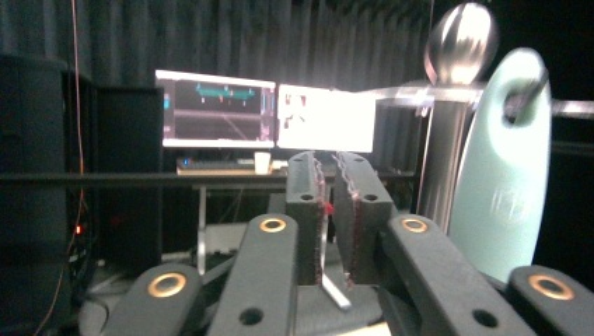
**Does the gap between the lens and the surface at (199, 94) exceed 8 feet?**
No.

**distance from camera to the surface at (446, 164)? I need it in feet. Answer in a sentence.**
The surface at (446, 164) has a depth from the camera of 0.5 feet.

**How far is the surface at (139, 72) from where the picture was taken? I need it in feet. Answer in a sentence.**
As far as I can tell, the surface at (139, 72) is 5.7 feet from the camera.

**At what distance from the camera does the surface at (413, 52) appear? I need it in feet. Answer in a sentence.**
The z-distance from the camera to the surface at (413, 52) is 7.8 feet.

**how far away is the surface at (206, 70) from the camera in this shot
I need it in feet. Answer in a sentence.**
The range from the camera to the surface at (206, 70) is 6.2 feet.

**Please tell me the depth of the surface at (262, 23) as seen from the camera. I need it in feet. Answer in a sentence.**
Looking through the camera, the surface at (262, 23) is about 6.4 feet away.

